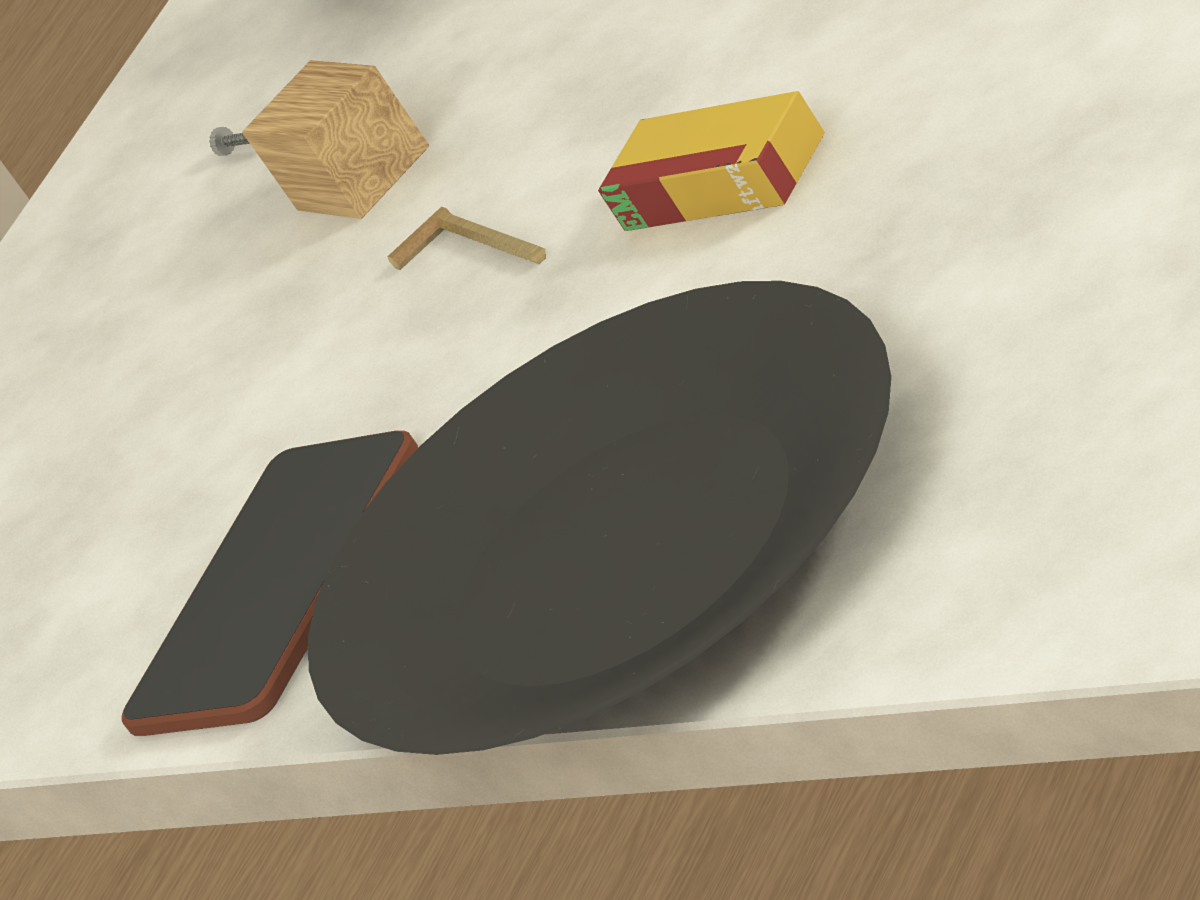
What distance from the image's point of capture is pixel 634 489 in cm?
173.6

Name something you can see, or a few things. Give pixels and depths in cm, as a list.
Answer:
- box (712, 161): 184.2 cm
- bolt (225, 141): 209.8 cm

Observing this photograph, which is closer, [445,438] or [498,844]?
[445,438]

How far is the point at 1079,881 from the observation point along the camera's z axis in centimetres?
258.3

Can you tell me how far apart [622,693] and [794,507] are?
10.0cm

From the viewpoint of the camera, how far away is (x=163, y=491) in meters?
1.916

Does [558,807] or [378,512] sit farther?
[558,807]

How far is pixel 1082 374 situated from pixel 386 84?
0.437 meters

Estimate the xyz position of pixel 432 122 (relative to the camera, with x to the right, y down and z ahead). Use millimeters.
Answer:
(-67, -131, 2030)

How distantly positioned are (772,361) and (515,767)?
17.2cm

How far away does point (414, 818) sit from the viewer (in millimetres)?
2940

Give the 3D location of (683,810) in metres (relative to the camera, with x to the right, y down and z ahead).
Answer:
(0.046, 0.200, 2.808)

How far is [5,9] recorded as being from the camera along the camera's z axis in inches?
162.93

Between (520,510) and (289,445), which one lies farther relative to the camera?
(289,445)

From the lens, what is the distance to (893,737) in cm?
158.0

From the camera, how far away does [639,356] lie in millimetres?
1779

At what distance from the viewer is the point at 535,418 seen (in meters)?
1.786

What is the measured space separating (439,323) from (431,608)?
19.3 centimetres
